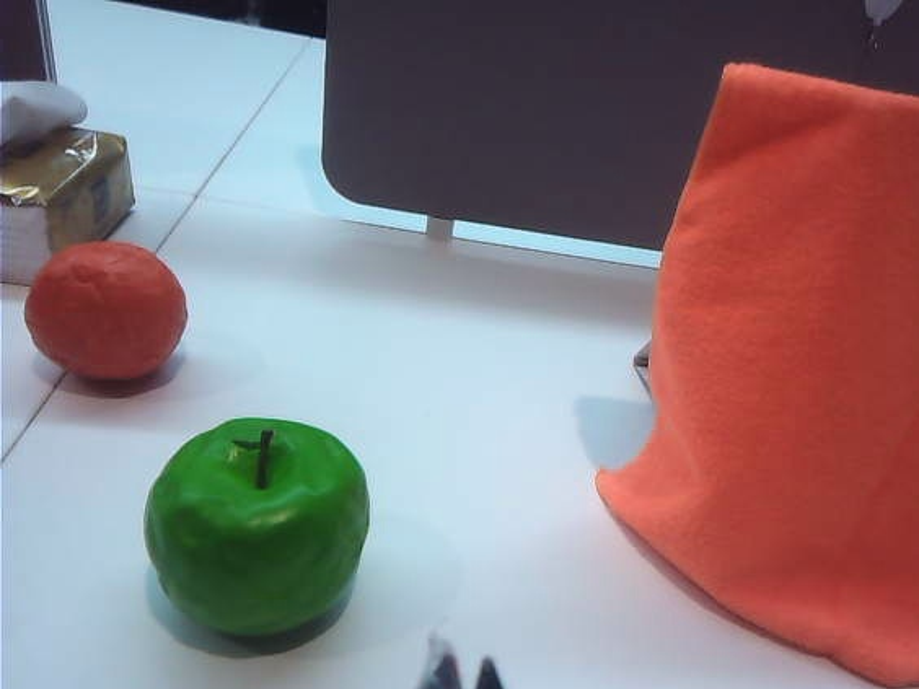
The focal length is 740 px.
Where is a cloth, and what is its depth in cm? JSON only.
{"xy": [838, 468], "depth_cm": 33.5}
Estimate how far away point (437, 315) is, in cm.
54.0
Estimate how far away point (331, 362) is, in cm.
46.3
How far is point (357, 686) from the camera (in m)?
0.286
